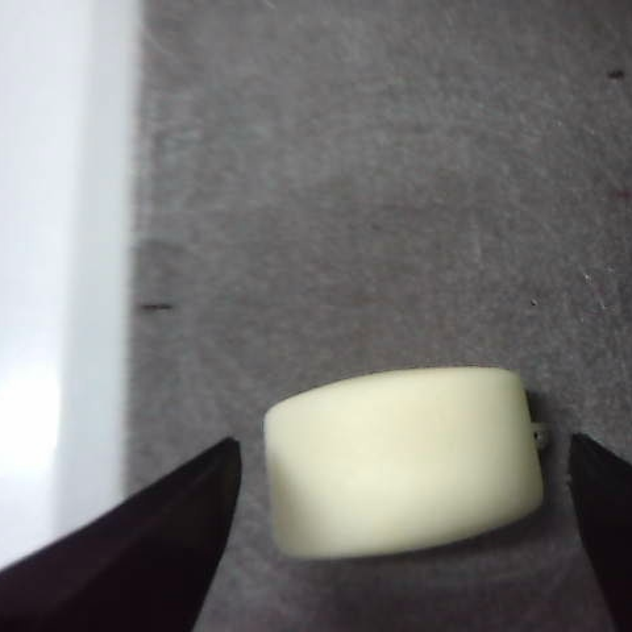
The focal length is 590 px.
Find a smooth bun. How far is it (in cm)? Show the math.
Location: (403, 458)
Endpoints: (397, 370), (415, 550)
Size in pixels = √((415 - 397)² + (550 - 370)²) = 181 px
Real size ≈ 3.6 cm
Distance from the camera = focal length × real size / size in pixels = 590 × 3.6 / 181 = 11.7 cm
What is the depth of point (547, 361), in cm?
16.3
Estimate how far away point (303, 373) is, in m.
0.164
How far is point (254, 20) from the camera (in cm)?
19.6
